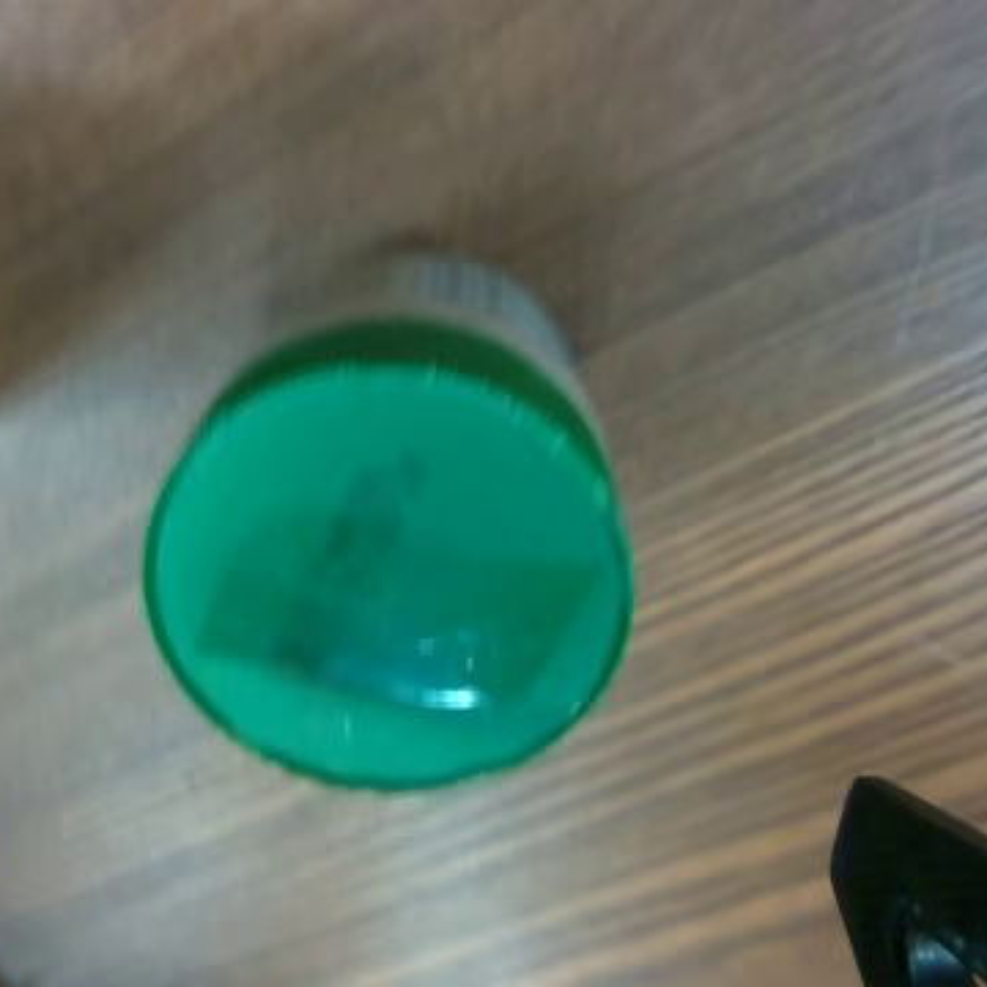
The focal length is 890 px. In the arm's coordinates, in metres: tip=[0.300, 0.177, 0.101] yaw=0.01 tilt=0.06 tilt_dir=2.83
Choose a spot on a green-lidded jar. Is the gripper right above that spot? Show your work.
Green-lidded jar: at (393, 566)
Spot straight below the gripper: (416, 669)
Offset right in the image ≈ -0.003 m
Offset up in the image ≈ 0.015 m
Image right, in the arm's axes = (cos(yaw), sin(yaw)) = (cos(0.01), sin(0.01)) = (1.000, 0.010)
Image up, in the arm's axes = (-sin(yaw), cos(yaw)) = (-0.010, 1.000)
Move = offset right × image right + offset up × image up = -0.003 × (1.000, 0.010) + 0.015 × (-0.010, 1.000) = (-0.003, 0.015) m
Target = tip + move = (0.300, 0.177) + (-0.003, 0.015) = (0.297, 0.192) m
Length of the move = √((-0.003)² + 0.015²) = 0.015 m
Lined up (within 0.02 m)? 0.015 < 0.02, so yes
